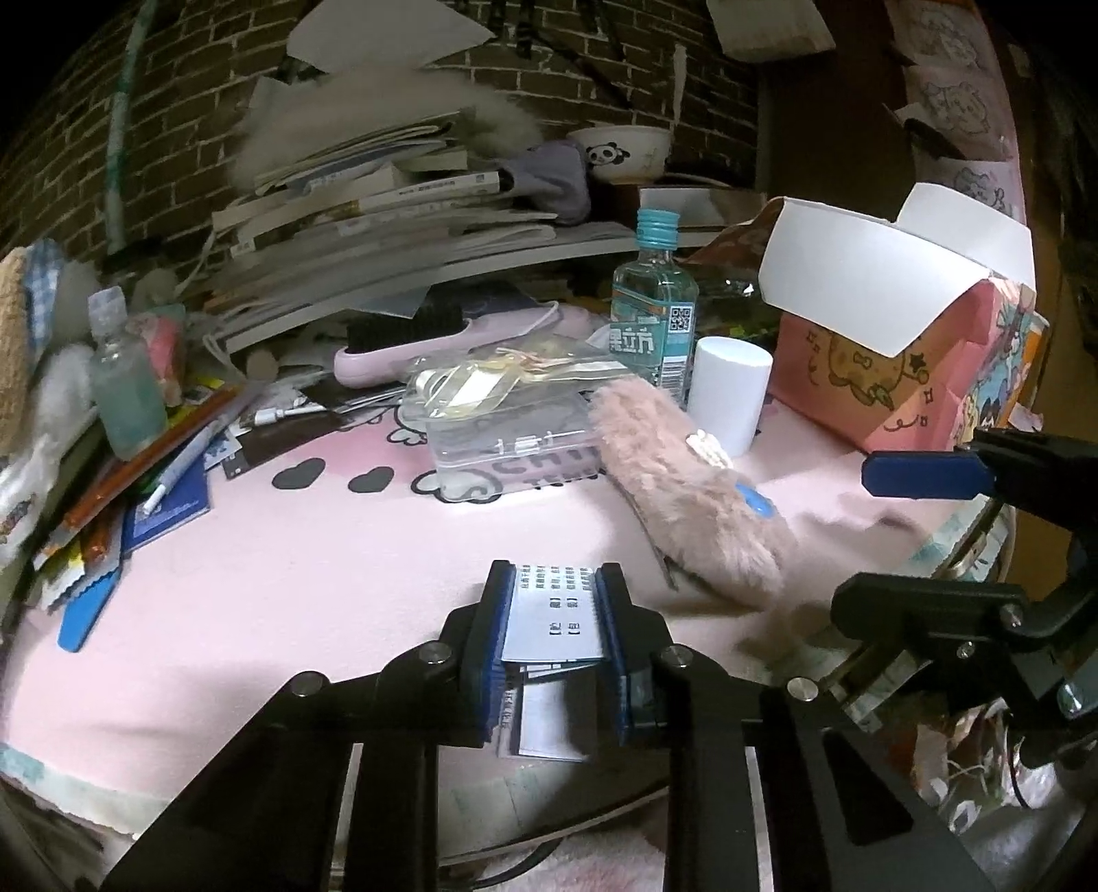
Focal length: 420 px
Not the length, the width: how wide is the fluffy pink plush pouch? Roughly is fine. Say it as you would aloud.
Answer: three centimetres
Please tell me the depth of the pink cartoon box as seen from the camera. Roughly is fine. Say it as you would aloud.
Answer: fourteen centimetres
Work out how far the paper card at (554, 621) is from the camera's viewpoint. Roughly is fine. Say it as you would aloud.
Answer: ten centimetres
